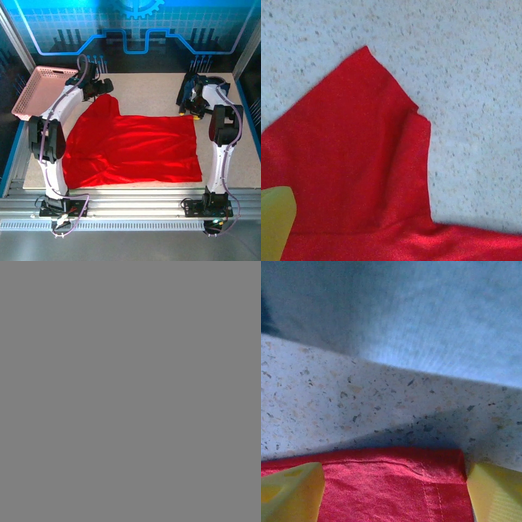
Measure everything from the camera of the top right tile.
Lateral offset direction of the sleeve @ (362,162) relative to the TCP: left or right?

left

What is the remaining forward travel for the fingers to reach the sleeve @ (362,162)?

0.111 m

